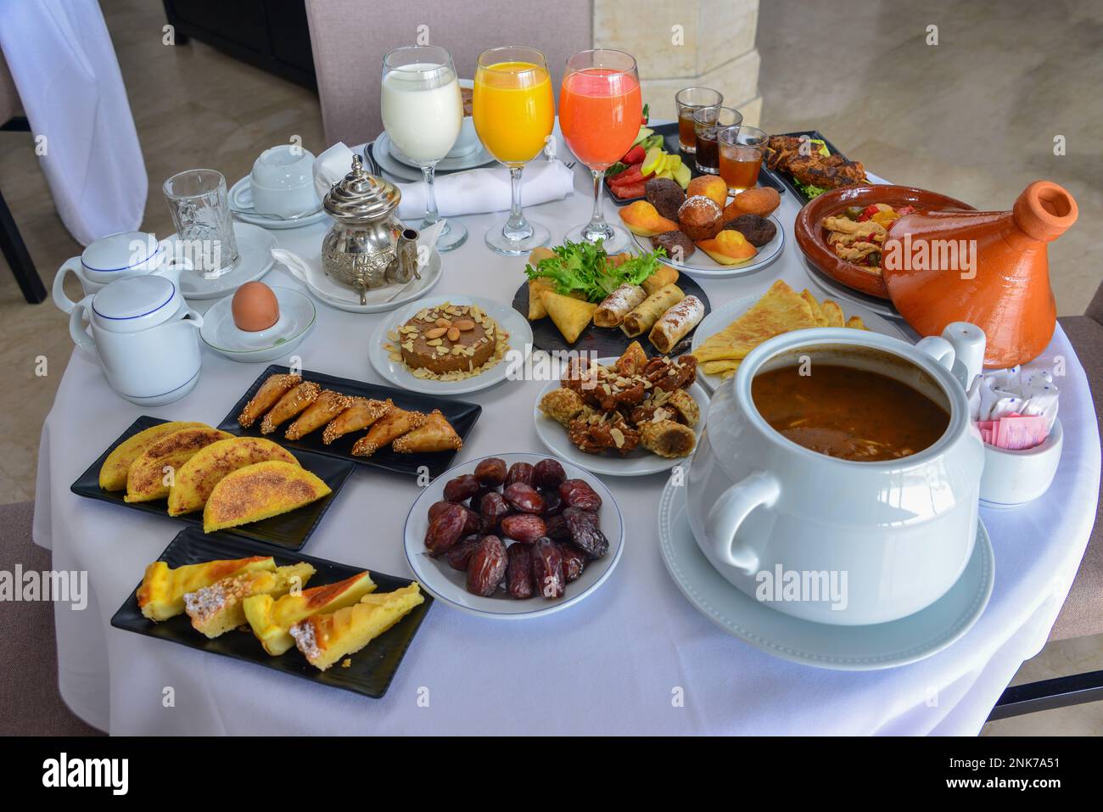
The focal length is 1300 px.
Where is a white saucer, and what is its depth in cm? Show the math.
Location: (808, 632)
Edges: (672, 576), (963, 632)
Span in the image = √((963 - 672)² + (632 - 576)²) = 296 px
True span ≈ 20.2 cm
Depth = focal length × true span / span in the image = 1300 × 20.2 / 296 = 88.7 cm
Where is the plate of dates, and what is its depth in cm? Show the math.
Location: (513, 535)
Edges: (405, 542), (624, 529)
Span in the image = √((624 - 405)² + (542 - 529)²) = 219 px
True span ≈ 15.6 cm
Depth = focal length × true span / span in the image = 1300 × 15.6 / 219 = 92.6 cm
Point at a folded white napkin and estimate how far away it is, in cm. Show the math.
Location: (458, 187)
Edges: (315, 177), (570, 191)
Span in the image = √((570 - 315)² + (191 - 177)²) = 255 px
True span ≈ 26.7 cm
Depth = focal length × true span / span in the image = 1300 × 26.7 / 255 = 136.1 cm
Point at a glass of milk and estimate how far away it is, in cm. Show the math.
Location: (423, 118)
Edges: (412, 45), (445, 249)
Span in the image = √((445 - 412)² + (249 - 45)²) = 207 px
True span ≈ 20.3 cm
Depth = focal length × true span / span in the image = 1300 × 20.3 / 207 = 127.5 cm
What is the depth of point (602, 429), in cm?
101.6
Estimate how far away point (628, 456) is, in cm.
101.9
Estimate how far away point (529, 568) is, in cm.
91.1
